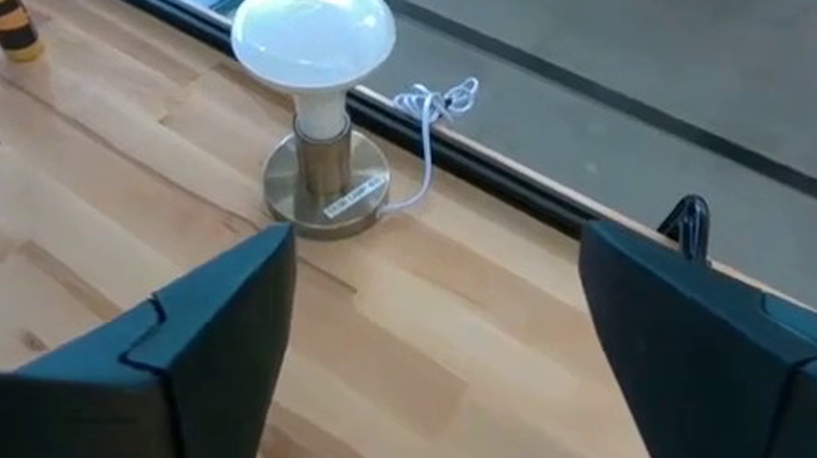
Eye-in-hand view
Query: Compute the lateral displacement of the white globe located at (312, 26) from the center of the fingertips. Report lengths in millimeters. Reply in plain English.
Result: Looks like 59 millimeters left.
Query: How far forward until the jaws are level with the white globe located at (312, 26) (millimeters)? Reply in plain English.
Result: Roughly 239 millimeters ahead of the tips.
